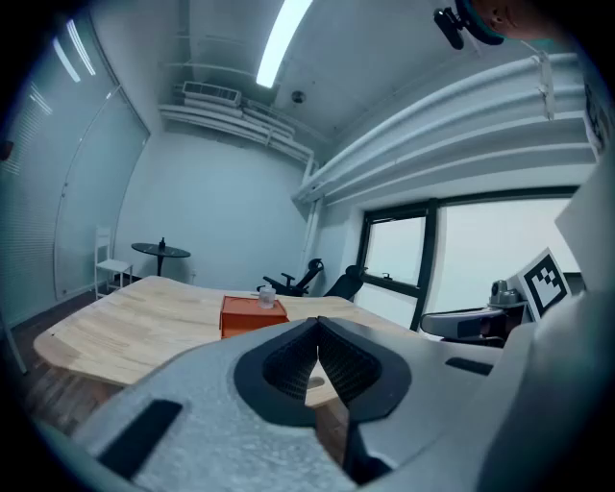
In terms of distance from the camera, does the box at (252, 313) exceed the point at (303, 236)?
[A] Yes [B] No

B

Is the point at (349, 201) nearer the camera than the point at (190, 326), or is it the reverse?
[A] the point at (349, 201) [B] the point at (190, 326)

B

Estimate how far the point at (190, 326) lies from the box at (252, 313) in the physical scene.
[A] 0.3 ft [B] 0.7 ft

B

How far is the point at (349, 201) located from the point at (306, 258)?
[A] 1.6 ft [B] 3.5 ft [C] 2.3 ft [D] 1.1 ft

B

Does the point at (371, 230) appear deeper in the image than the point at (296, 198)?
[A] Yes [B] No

B

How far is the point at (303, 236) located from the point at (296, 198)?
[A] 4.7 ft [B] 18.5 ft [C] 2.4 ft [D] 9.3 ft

C

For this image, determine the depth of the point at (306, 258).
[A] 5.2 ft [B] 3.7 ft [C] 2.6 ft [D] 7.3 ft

D

